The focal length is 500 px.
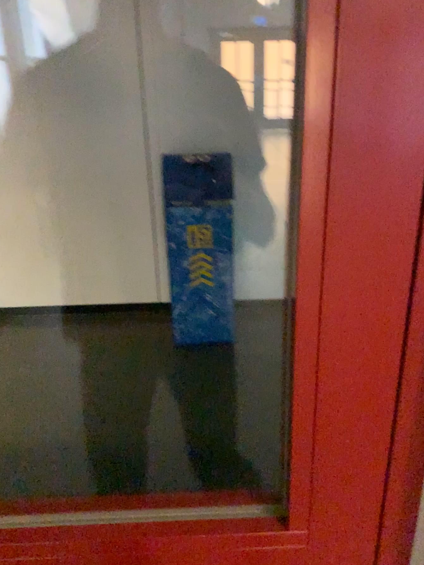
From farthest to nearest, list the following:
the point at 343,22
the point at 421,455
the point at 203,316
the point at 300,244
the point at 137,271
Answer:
the point at 203,316 → the point at 137,271 → the point at 421,455 → the point at 300,244 → the point at 343,22

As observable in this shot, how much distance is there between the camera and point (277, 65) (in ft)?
9.19

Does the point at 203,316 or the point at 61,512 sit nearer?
the point at 61,512

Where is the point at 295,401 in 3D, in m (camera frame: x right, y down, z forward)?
(0.07, 0.11, 0.45)

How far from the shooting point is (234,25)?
2.73 meters

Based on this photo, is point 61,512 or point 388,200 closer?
point 388,200

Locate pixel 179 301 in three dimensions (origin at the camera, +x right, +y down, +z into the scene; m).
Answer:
(-0.07, 0.04, 1.11)

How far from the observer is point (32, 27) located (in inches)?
107

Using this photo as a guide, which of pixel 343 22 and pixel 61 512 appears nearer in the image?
pixel 343 22

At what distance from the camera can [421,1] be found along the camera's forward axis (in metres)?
0.32

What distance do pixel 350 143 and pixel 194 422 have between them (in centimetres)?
213

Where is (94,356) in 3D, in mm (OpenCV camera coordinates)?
(-670, 421, 2888)

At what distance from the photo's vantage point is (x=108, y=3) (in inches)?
102

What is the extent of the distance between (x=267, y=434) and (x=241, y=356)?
646 mm

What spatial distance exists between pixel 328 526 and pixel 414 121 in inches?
15.3

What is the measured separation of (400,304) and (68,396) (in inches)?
93.9

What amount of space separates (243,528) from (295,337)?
218mm

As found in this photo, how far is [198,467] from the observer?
6.84 feet

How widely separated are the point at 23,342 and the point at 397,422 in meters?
2.95

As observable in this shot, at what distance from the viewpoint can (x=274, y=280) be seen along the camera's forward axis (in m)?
3.28

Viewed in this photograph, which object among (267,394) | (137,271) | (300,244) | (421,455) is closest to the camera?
(300,244)

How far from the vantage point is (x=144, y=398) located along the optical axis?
99.5 inches

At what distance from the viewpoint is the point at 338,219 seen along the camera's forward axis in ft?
1.24
